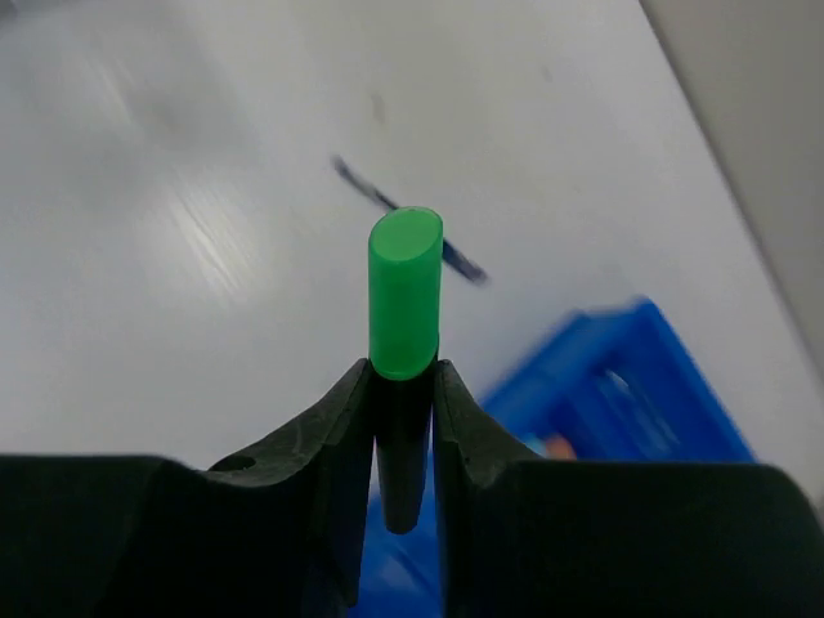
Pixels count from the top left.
For a two-finger grasp, how wide is the green cap at column 407, row 238 in centimetres? about 1.6 cm
How long is the green cap at column 407, row 238 in reality in centimetres? about 4.1 cm
Which is nearest the camera out of the green cap at column 407, row 238 and the slim dark pen at column 456, row 260? the green cap
